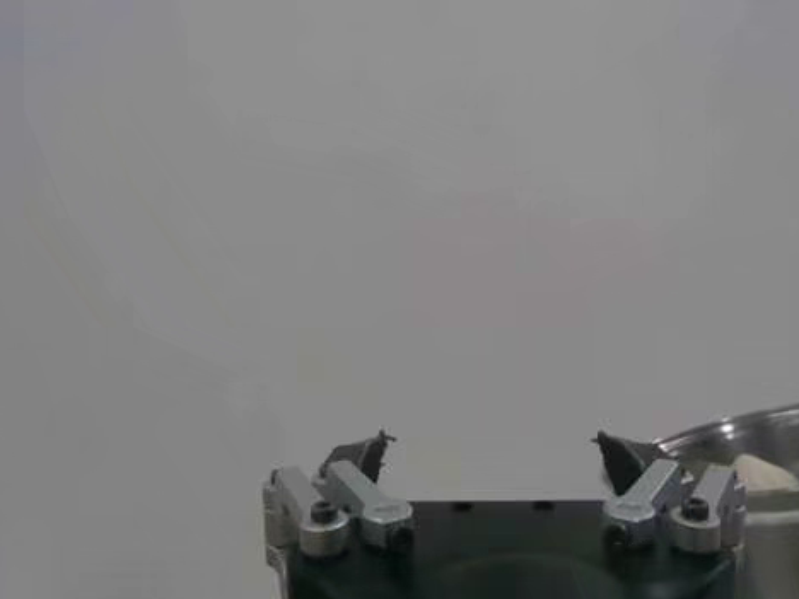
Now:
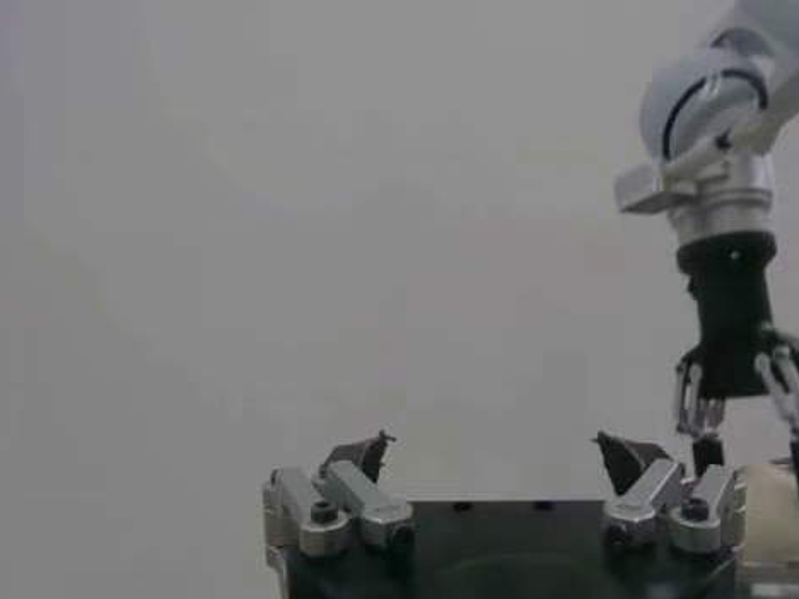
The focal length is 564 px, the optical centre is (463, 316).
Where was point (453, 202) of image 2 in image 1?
[448, 159]
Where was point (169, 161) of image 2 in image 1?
[162, 118]
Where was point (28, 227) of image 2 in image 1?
[21, 187]
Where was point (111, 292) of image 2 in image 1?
[108, 252]
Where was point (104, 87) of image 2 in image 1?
[93, 43]
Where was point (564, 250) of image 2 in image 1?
[560, 206]
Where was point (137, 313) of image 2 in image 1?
[134, 272]
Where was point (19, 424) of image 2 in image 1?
[22, 382]
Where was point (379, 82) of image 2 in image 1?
[372, 36]
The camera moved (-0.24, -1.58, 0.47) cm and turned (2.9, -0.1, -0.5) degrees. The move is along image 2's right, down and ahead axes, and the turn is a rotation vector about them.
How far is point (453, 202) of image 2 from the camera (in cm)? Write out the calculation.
Same point in image 1: (448, 159)
Lens distortion: small
Corrected for the turn = (448, 159) rotated by (-2.9, 0.1, 0.5) degrees = (450, 189)
Disparity in y = 189 - 202 = -13 px
Pixels from centre = 189 - 316 = -127 px
Depth = (focal length * move down - pixels from centre * move ahead) / disparity = (564 * (-1.58) - (-127) * 0.47) / (-13) = (-891.12 - (-59.69)) / (-13) = -831.43 / (-13) = 64.0 cm
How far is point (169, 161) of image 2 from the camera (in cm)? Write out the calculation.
Same point in image 1: (162, 118)
Lens distortion: small
Corrected for the turn = (162, 118) rotated by (-2.9, 0.1, 0.5) degrees = (170, 147)
Disparity in y = 147 - 161 = -14 px
Pixels from centre = 147 - 316 = -169 px
Depth = (focal length * move down - pixels from centre * move ahead) / disparity = (564 * (-1.58) - (-169) * 0.47) / (-14) = (-891.12 - (-79.43)) / (-14) = -811.69 / (-14) = 58.0 cm
